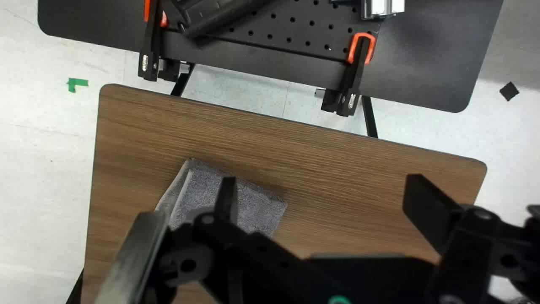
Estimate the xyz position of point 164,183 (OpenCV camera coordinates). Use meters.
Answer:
(-0.171, 0.049, 0.502)

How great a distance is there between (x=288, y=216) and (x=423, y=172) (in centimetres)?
22.8

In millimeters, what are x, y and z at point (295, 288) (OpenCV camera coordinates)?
(6, 33, 75)

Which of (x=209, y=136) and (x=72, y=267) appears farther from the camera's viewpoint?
(x=72, y=267)

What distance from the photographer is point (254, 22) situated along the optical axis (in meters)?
0.411

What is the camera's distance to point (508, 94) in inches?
44.57

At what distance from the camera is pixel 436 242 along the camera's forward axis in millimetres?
133

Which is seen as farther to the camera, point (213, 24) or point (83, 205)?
point (83, 205)

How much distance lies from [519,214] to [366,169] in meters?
1.162

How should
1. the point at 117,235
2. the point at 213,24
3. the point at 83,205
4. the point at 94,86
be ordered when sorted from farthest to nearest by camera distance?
the point at 83,205 > the point at 94,86 > the point at 117,235 > the point at 213,24

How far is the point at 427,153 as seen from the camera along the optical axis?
1.601 feet

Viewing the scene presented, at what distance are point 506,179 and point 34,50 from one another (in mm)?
1831

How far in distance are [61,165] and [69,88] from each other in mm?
306

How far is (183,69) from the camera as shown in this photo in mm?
544

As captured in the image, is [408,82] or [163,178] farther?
[163,178]

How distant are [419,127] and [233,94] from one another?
0.707 m

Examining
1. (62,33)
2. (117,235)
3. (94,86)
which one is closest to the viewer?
(62,33)

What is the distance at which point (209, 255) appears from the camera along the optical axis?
0.114 meters

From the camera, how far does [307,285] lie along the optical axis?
7.5cm

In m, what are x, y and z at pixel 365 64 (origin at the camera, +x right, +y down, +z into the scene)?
(0.131, -0.122, 0.426)

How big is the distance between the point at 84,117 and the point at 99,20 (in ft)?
2.892

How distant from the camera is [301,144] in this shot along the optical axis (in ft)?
1.585

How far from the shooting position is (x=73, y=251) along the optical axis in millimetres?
1324
